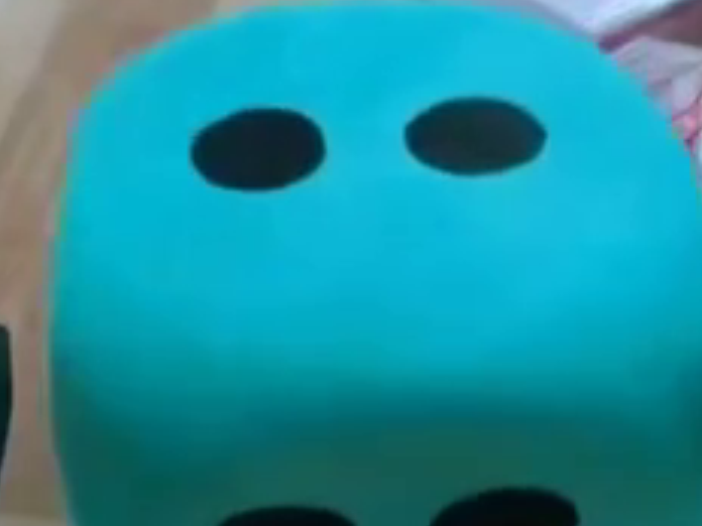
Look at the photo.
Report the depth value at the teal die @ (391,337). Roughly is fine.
The camera is 10 centimetres from the teal die @ (391,337).
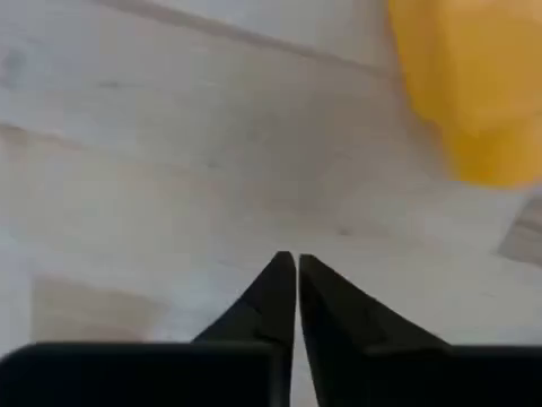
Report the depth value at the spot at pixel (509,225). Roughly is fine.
The camera is 12 centimetres from the spot at pixel (509,225).
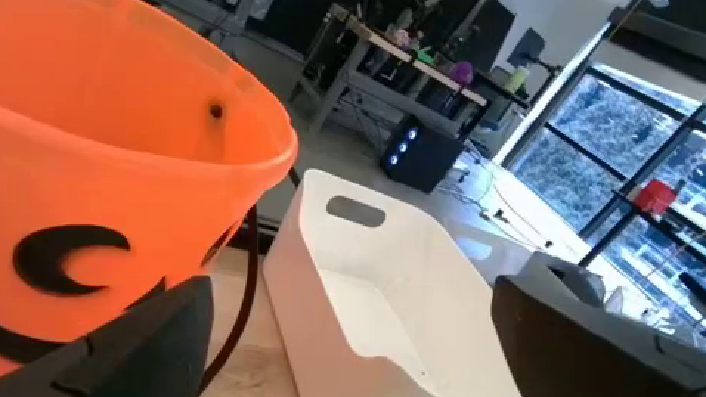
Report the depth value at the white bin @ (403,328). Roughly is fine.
The camera is 40 centimetres from the white bin @ (403,328).
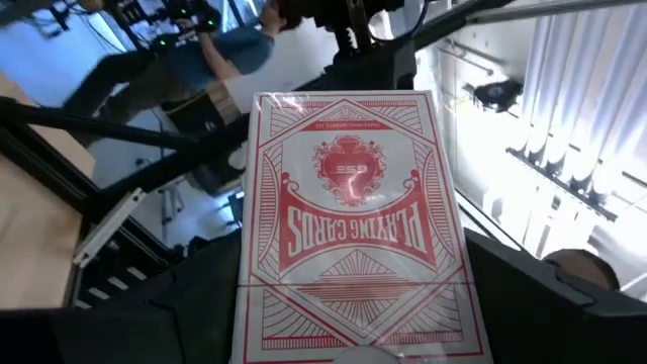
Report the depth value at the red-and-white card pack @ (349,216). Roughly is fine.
The camera is 10 centimetres from the red-and-white card pack @ (349,216).
